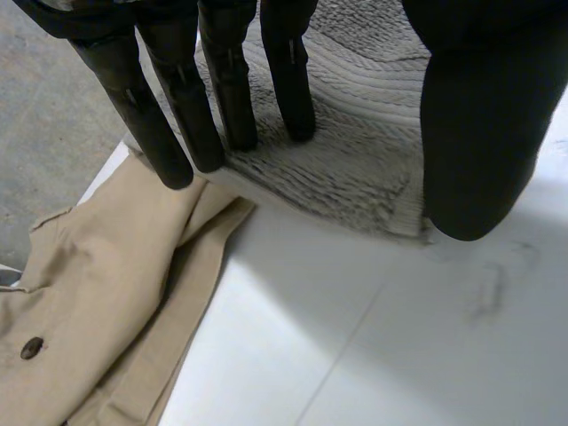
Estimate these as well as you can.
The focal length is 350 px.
the surface at 189,196 depth (inches): 7
camera range to the surface at 67,71 (inches): 19
larger camera distance the surface at 117,317 or the surface at 79,132: surface at 79,132
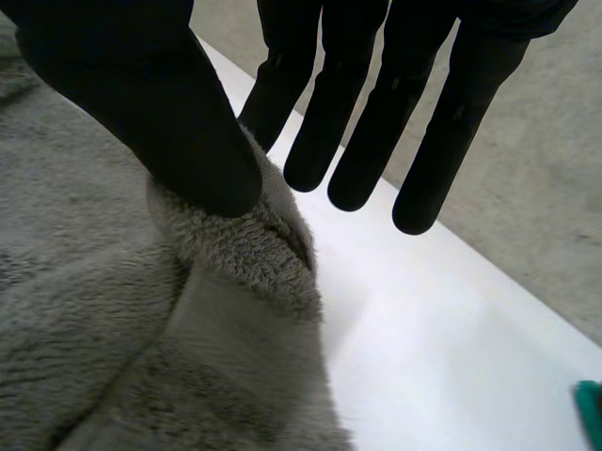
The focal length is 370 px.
the surface at 437,379 depth (inches): 10
camera range to the surface at 578,43 (inches): 19
larger camera distance the surface at 476,310 or the surface at 438,236: surface at 438,236
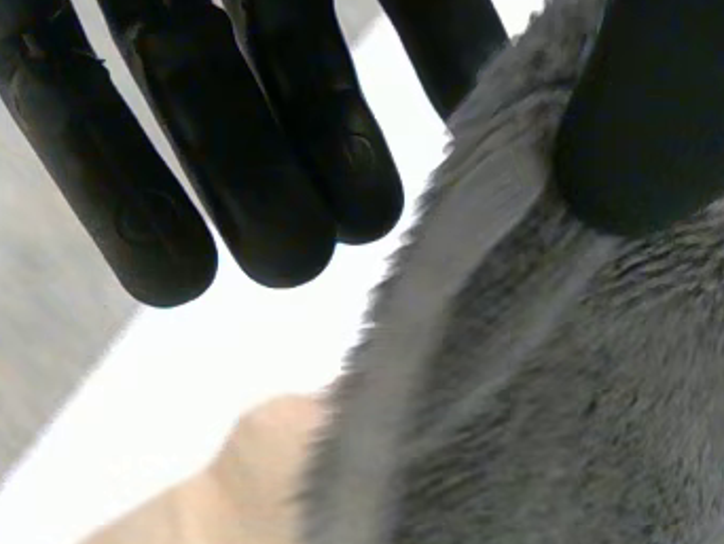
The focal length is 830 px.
the surface at 274,331 depth (inches): 23
camera range to the surface at 109,447 (inches): 24
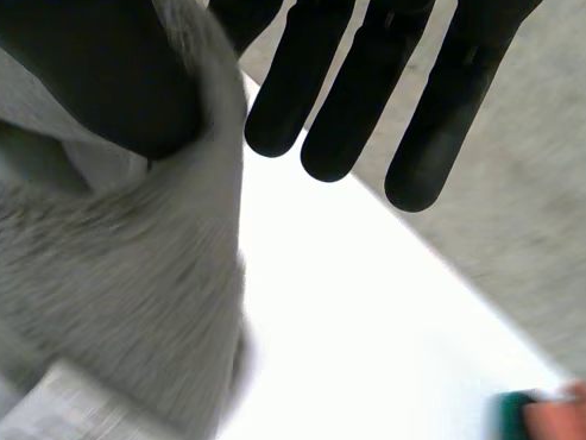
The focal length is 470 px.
the surface at 502,389 depth (inches): 19
camera range to the surface at 522,428 (inches): 15
